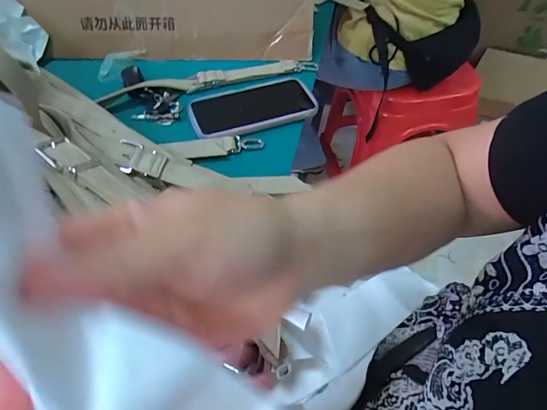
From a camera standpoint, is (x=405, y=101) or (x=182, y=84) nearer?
(x=182, y=84)

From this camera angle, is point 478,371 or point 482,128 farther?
point 482,128

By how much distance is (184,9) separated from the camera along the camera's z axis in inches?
23.37

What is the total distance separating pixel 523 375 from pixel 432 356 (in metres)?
0.18

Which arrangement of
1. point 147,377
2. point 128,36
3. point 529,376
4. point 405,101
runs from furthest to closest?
point 405,101, point 128,36, point 529,376, point 147,377

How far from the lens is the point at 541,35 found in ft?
3.82

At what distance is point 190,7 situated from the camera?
59.2cm

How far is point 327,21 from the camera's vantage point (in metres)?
0.80

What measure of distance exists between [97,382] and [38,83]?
49.6cm

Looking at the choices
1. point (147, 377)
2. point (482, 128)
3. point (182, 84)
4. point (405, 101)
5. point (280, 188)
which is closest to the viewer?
point (147, 377)

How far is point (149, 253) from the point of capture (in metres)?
0.12

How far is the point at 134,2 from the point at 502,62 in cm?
116.3

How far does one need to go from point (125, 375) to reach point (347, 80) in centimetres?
95.3

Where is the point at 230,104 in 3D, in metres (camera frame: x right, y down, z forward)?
(-0.061, -0.142, 0.527)

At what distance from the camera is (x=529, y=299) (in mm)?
202

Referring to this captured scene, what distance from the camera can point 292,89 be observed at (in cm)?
55.7

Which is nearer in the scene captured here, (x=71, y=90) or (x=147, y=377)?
(x=147, y=377)

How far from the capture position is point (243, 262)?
141 millimetres

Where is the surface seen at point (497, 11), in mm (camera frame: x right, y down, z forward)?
(679, -586, 1131)

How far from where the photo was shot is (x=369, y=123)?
1.06 meters

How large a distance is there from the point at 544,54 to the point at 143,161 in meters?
1.36

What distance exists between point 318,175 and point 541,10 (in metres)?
0.82

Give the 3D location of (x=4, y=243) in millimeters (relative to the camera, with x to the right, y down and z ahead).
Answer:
(-66, 9, 91)
